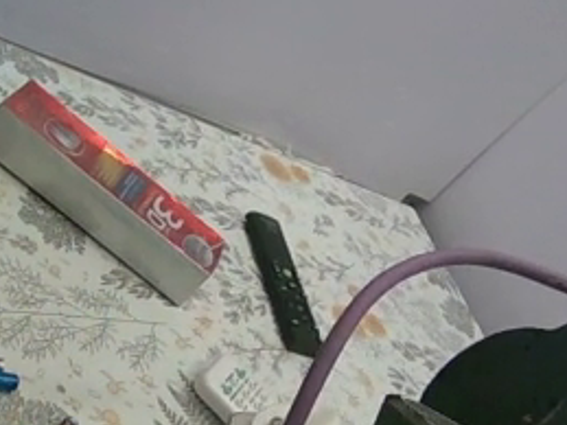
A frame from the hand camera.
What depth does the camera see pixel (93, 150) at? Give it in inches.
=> 25.1 inches
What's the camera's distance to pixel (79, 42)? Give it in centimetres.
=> 80.0 centimetres
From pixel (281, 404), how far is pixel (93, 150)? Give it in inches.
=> 9.2 inches
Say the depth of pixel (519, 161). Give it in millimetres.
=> 1092 millimetres
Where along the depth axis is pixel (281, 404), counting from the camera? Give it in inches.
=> 24.0 inches
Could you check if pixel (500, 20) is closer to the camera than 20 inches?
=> No
